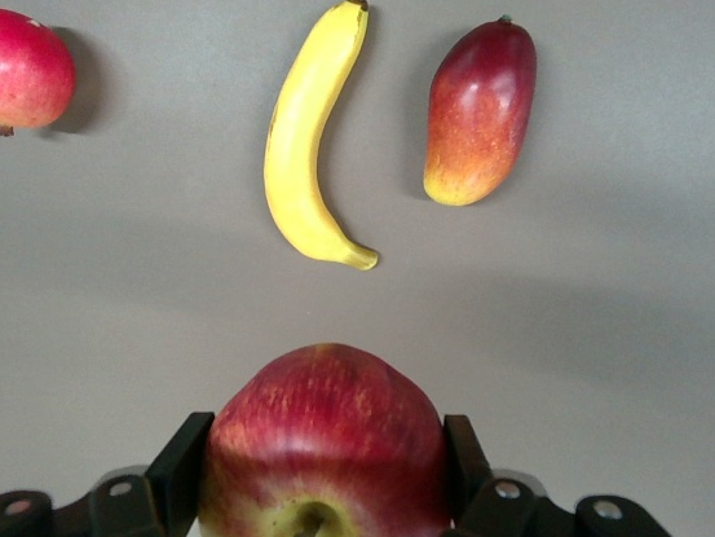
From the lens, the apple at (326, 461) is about 12.7 cm away.
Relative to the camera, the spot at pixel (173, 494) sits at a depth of 12.1 cm.
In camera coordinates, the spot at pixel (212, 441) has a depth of 13.9 cm.
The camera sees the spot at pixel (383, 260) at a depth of 40.4 cm.
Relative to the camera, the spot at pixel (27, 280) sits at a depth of 45.2 cm.
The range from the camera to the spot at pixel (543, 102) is 35.6 cm.
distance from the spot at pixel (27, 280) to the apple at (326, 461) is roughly 43.8 cm
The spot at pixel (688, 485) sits 42.7 cm from the camera.
